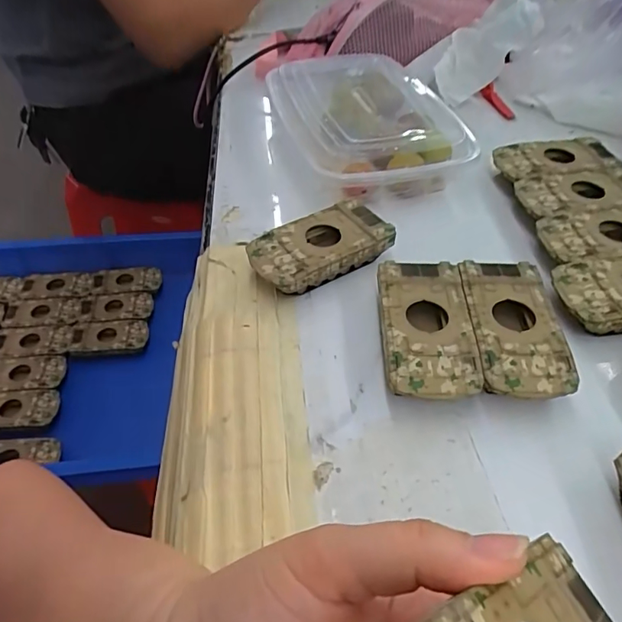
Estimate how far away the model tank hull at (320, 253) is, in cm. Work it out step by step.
Endpoints: (258, 274), (383, 220)
Actual size ≈ 9.5 cm
Size in pixels = √((383 - 258)² + (274 - 220)²) = 136 px
Focal length ≈ 490 px
Distance from the camera = focal length · actual size / size in pixels = 490 · 9.5 / 136 = 34.2 cm
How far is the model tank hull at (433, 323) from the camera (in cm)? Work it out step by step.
Endpoints: (430, 263), (430, 398)
Actual size ≈ 8.0 cm
Size in pixels = 398 - 263 = 135 px
Distance from the camera = focal length · actual size / size in pixels = 490 · 8.0 / 135 = 29.0 cm
